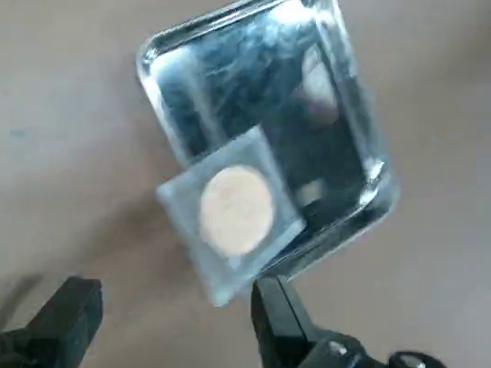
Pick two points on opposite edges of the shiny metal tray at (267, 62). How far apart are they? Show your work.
Actual size ≈ 26.4 cm
Opposite edges: (225, 7), (324, 254)
Apparent size = sqrt((324 - 225)^2 + (254 - 7)^2) = 266 px
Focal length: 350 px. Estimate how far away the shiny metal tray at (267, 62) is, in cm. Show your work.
Distance = focal length * actual size / apparent size = 350 * 26.4 / 266 = 34.7 cm
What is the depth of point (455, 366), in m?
0.470
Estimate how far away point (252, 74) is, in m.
0.342
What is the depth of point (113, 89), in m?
0.306
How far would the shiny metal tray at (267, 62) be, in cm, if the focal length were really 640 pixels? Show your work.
Distance = focal length * actual size / apparent size = 640 * 26.4 / 266 = 63.5 cm
